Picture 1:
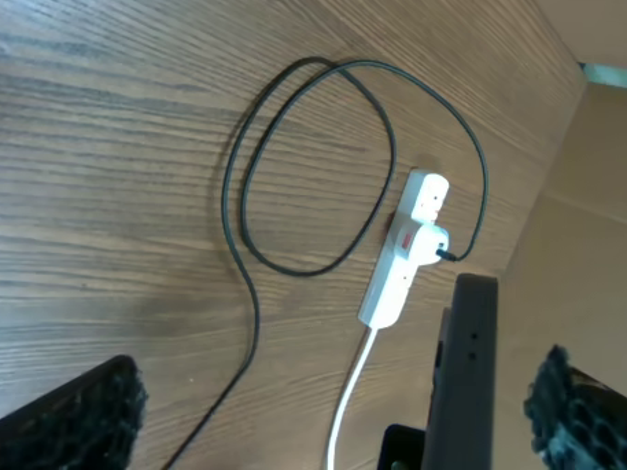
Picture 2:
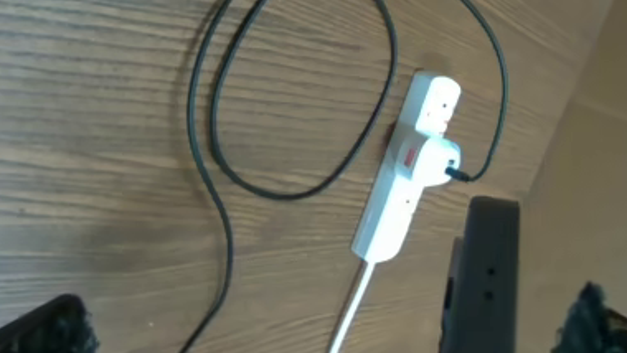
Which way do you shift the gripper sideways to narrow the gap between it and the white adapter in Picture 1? right
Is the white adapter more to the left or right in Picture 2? right
